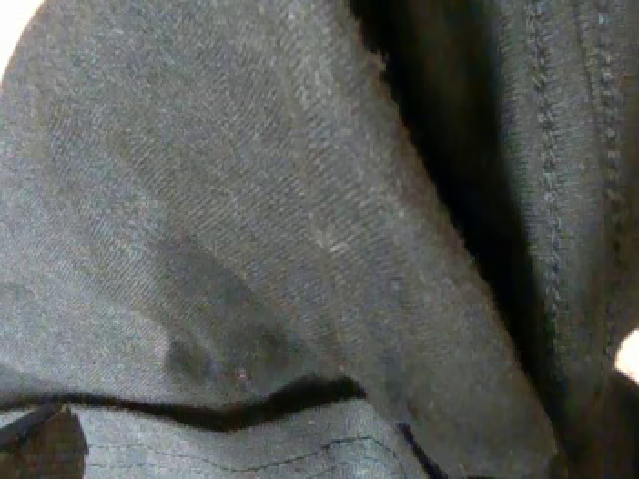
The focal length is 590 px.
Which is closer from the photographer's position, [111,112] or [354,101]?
[354,101]

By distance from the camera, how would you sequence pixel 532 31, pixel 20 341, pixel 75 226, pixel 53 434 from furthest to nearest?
pixel 20 341
pixel 75 226
pixel 53 434
pixel 532 31

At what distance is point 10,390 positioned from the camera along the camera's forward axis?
0.184m

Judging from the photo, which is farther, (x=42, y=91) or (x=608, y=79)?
(x=42, y=91)

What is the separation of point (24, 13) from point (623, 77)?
0.388 ft

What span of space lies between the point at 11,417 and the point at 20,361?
31 mm

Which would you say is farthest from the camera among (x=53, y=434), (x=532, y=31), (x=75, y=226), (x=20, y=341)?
(x=20, y=341)

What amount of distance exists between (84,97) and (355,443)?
84mm

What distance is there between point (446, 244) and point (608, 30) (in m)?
0.034

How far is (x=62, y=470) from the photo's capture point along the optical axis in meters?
0.093

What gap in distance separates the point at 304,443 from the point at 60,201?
72mm

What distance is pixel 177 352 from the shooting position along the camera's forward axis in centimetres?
13.5

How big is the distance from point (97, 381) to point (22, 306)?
27 mm

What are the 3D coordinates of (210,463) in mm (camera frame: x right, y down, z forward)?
(-27, 55, 149)

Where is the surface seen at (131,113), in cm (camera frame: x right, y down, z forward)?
(-3.1, -2.1, 10.0)

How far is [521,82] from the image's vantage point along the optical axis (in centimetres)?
7.3

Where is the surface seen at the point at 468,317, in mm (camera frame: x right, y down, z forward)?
(20, 11, 80)

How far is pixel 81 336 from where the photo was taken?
5.85 inches

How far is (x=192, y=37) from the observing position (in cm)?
8.6

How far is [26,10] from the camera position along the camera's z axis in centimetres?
12.7

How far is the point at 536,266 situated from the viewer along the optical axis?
0.079 metres

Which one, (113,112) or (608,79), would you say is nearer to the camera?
(608,79)

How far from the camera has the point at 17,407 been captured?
18.7 centimetres
